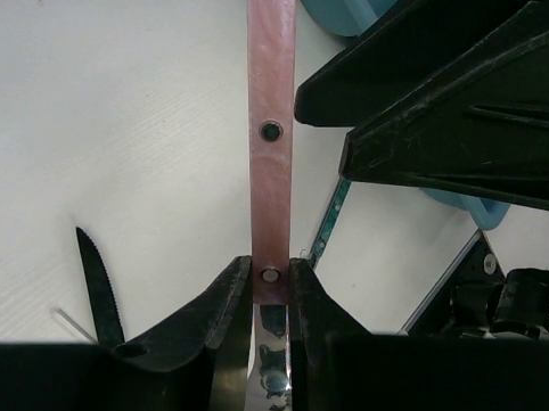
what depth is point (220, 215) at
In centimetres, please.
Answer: About 42.2 cm.
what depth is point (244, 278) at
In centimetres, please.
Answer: About 12.1 cm.
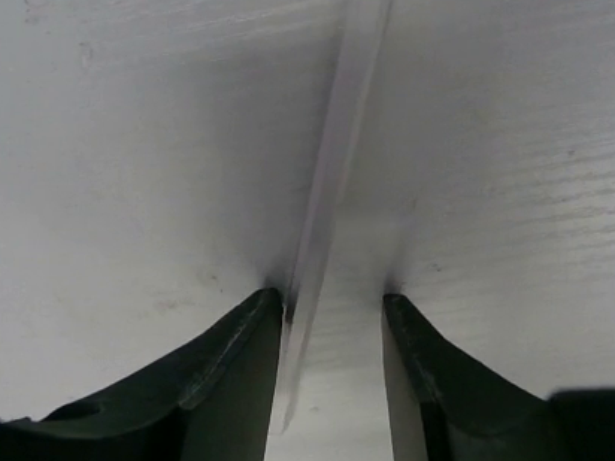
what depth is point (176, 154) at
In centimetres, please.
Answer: About 12.3 cm.
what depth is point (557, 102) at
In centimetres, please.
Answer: About 10.7 cm.
